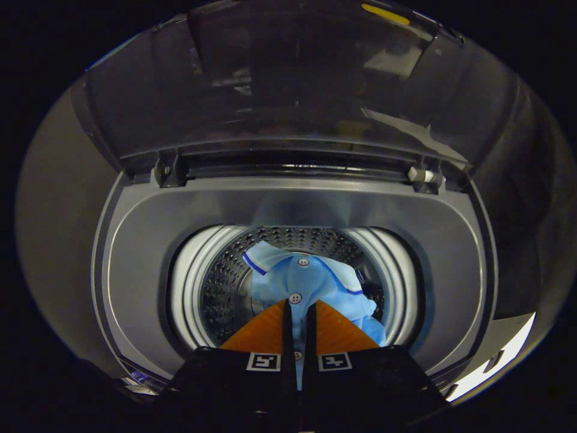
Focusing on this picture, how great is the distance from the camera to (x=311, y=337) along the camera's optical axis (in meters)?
0.08

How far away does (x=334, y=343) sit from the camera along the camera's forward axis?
76 millimetres

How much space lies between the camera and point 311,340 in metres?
0.08

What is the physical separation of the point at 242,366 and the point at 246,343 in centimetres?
2.6

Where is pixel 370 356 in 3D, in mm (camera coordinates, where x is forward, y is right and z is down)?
(56, 33, 67)

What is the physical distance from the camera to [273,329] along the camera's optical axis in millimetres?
93

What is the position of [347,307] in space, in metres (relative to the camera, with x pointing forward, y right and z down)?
(0.132, 0.044, 0.080)

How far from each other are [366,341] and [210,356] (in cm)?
7.5

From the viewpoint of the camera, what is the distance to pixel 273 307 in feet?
0.40

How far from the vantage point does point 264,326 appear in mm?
97

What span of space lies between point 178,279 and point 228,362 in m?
0.16

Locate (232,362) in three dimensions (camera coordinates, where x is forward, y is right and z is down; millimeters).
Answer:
(55, -24, 66)

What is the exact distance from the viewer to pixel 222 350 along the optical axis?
6.3cm

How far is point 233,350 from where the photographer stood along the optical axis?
0.06 metres

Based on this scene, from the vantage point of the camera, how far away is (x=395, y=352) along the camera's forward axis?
0.05 m
